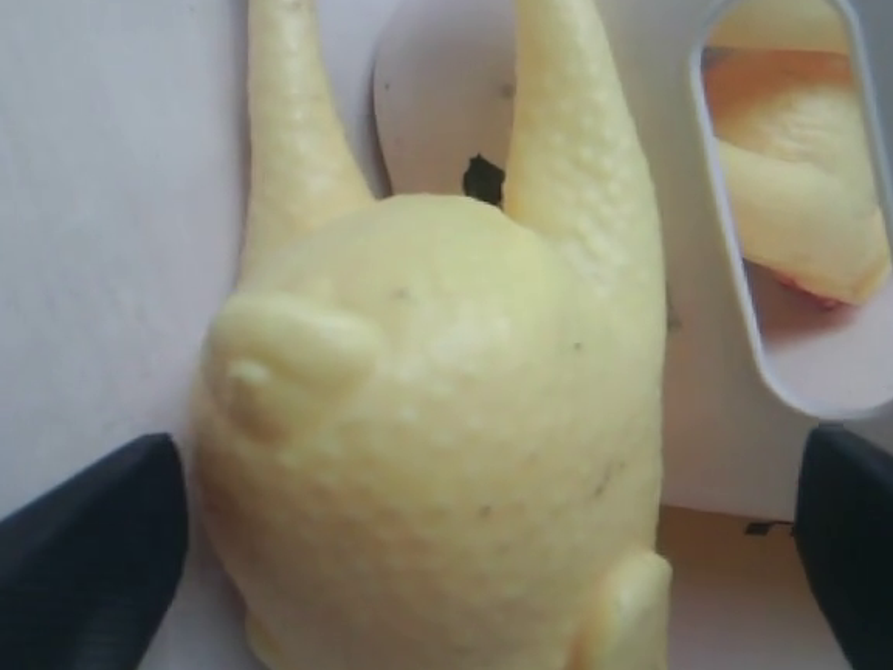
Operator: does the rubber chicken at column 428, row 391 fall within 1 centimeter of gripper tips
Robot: No
